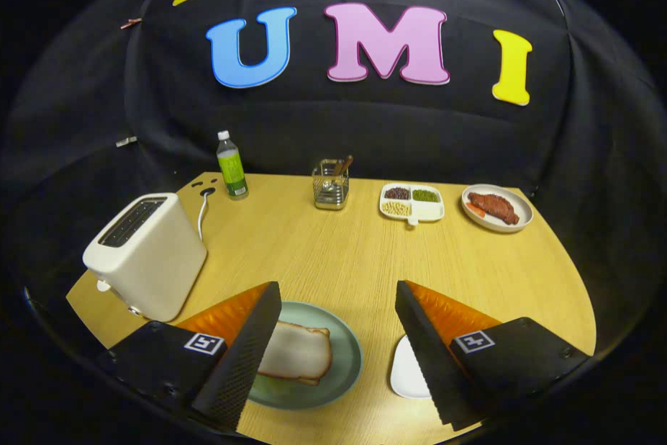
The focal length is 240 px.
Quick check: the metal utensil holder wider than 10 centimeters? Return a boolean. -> False
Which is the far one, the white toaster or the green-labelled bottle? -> green-labelled bottle
